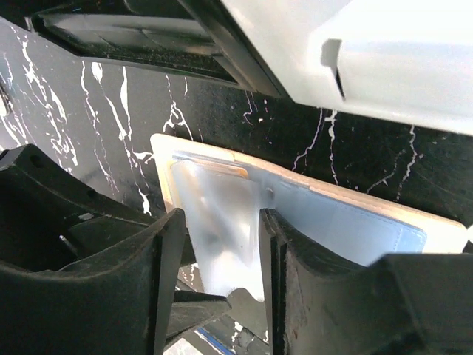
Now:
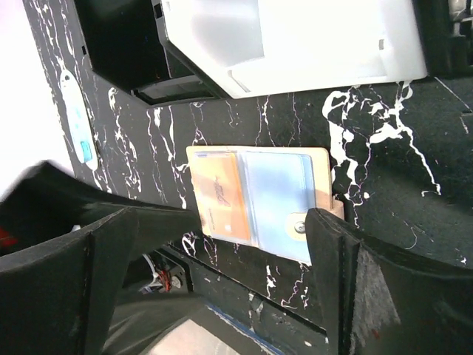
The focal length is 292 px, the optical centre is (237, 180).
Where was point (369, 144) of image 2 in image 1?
out of view
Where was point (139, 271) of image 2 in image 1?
hidden
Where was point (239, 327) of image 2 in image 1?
[215, 345]
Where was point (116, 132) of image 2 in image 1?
[26, 69]
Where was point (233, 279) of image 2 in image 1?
hidden
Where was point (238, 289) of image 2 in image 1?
hidden
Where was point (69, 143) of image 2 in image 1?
out of view
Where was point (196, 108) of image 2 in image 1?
hidden
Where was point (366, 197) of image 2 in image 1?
out of view
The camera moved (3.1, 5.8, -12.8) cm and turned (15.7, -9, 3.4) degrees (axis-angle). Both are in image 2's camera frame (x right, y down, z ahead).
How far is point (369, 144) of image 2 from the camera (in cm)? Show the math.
Same point in image 1: out of view, so can't triangulate
Estimated depth ≈ 18.9 cm
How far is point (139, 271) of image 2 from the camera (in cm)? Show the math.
Same point in image 1: hidden, so can't triangulate
Estimated depth ≈ 44.2 cm
